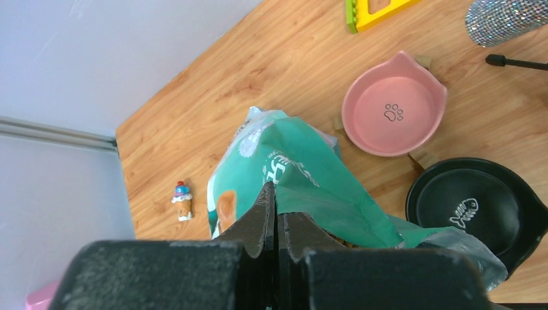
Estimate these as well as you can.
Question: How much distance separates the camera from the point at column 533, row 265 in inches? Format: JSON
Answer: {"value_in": 12.3}

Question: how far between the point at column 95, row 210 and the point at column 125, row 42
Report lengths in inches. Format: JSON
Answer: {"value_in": 15.7}

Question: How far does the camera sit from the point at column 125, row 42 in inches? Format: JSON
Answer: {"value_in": 21.1}

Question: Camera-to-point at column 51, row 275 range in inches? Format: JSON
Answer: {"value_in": 21.1}

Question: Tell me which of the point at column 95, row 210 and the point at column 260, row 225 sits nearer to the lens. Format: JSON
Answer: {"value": "point at column 260, row 225"}

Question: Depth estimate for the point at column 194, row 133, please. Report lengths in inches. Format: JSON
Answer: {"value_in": 23.8}

